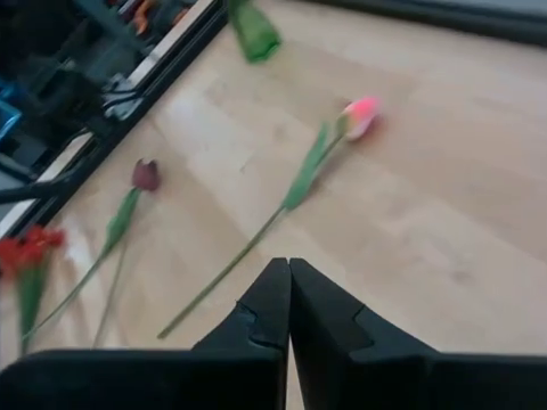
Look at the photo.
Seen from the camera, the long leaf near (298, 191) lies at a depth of 38.5 cm.
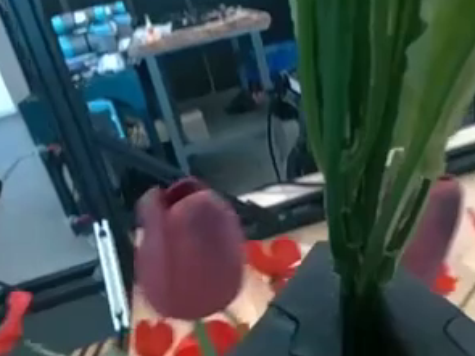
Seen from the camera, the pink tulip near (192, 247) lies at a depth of 15.8 cm.
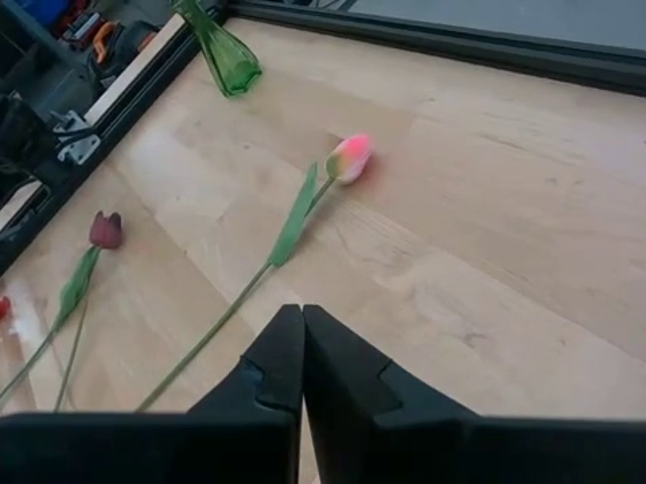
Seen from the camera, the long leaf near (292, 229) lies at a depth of 39.3 cm.
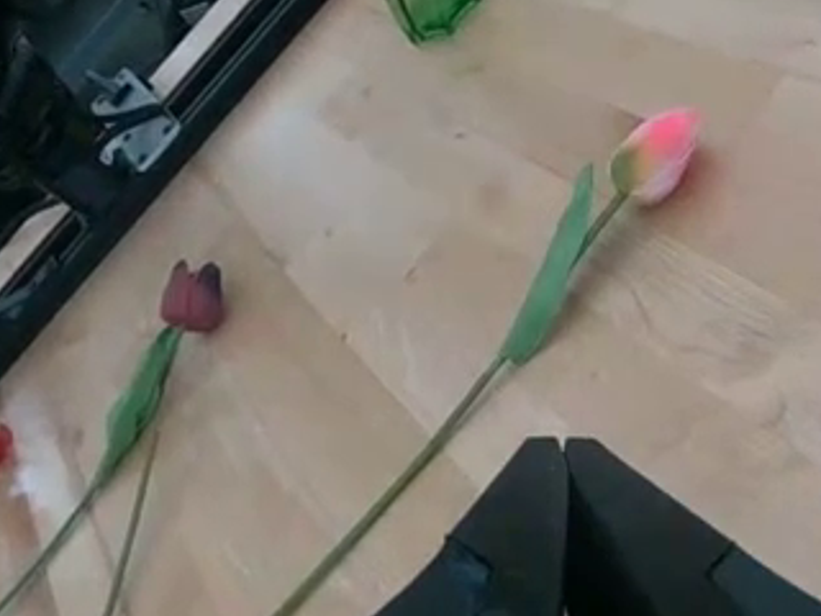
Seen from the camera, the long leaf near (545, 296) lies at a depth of 39.2 cm.
